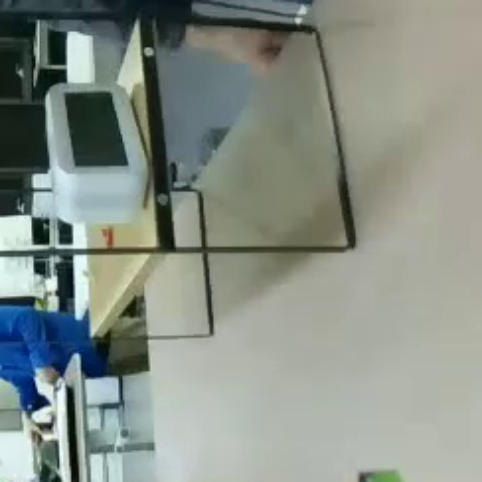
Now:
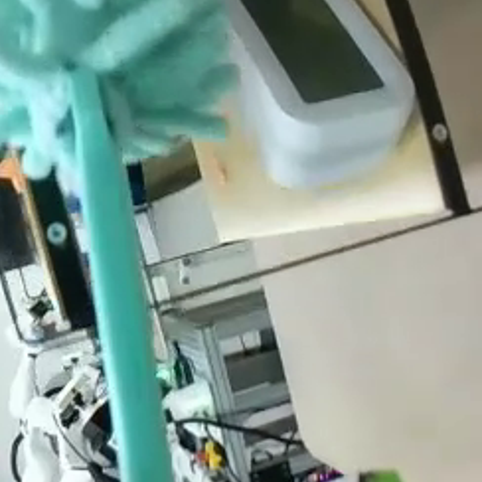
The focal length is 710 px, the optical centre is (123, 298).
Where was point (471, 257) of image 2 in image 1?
[267, 355]
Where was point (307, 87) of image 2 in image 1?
[86, 152]
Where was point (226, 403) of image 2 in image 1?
out of view
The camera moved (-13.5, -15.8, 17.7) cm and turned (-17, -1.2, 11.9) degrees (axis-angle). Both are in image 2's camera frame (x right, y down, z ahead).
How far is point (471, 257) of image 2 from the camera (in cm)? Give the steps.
Match in image 1: (267, 355)
Lens distortion: too large to triangulate
Depth by eye ≈ 54.5 cm
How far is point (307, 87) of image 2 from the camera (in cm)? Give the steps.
Match in image 1: (86, 152)
Lens distortion: too large to triangulate
Depth by eye ≈ 29.4 cm
